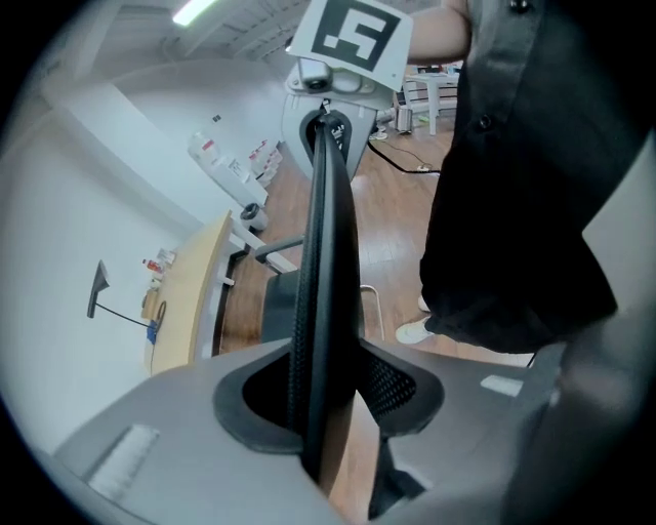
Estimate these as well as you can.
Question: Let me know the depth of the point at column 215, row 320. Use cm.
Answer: About 145.0 centimeters

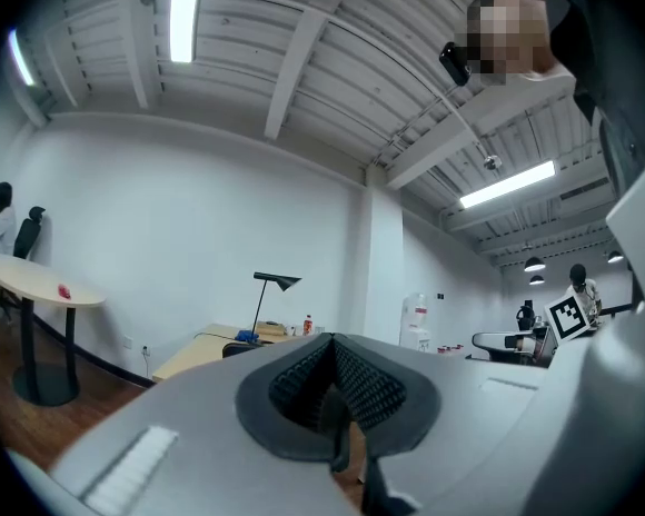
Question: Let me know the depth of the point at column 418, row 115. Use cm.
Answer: About 130.3 centimeters

